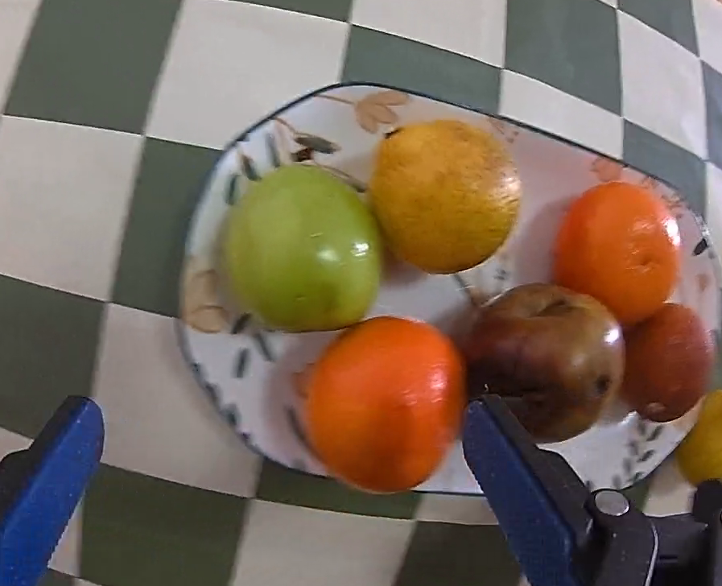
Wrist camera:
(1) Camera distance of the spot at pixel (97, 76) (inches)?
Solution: 7.4 inches
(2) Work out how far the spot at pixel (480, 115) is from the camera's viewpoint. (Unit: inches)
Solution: 7.6 inches
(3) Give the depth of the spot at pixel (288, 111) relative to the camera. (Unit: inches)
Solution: 7.0 inches
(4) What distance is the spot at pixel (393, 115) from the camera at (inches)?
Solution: 7.6 inches
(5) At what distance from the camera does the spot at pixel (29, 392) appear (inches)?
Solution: 7.4 inches
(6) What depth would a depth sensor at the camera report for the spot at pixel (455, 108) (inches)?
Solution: 7.5 inches
